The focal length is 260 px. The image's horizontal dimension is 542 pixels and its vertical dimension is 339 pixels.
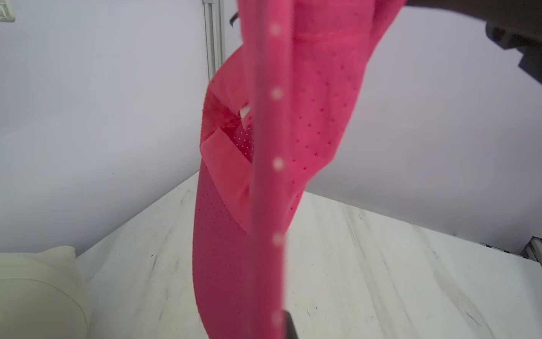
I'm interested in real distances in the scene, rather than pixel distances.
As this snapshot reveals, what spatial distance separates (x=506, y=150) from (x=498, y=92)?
105 millimetres

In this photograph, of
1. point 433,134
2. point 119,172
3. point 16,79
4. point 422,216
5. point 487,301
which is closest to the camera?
point 16,79

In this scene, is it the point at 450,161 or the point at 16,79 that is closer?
the point at 16,79

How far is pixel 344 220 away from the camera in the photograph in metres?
0.522

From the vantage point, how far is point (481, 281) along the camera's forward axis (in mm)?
411

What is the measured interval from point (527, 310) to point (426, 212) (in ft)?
0.753

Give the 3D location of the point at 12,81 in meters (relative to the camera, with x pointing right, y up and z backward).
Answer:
(-0.312, 0.099, -0.316)

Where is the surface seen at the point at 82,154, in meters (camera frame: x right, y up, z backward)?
(-0.297, 0.022, -0.410)

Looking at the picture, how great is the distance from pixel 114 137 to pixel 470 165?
0.672 m

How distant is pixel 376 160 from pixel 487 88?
8.67 inches

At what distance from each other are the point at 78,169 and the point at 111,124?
8.5cm

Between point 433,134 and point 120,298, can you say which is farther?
point 433,134

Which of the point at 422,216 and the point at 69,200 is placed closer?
the point at 69,200

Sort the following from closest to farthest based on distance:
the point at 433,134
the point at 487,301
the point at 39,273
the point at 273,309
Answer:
the point at 273,309
the point at 39,273
the point at 487,301
the point at 433,134

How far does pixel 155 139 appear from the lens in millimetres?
536

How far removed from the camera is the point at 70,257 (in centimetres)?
31.9

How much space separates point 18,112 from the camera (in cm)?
32.8

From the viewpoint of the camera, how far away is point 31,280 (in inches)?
9.90

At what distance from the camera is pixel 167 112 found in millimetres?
550

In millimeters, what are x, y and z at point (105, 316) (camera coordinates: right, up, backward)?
(-217, -181, -331)

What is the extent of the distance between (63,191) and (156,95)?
0.742 feet

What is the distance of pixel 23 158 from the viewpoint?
0.342 metres

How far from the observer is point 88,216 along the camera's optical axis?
0.440 metres
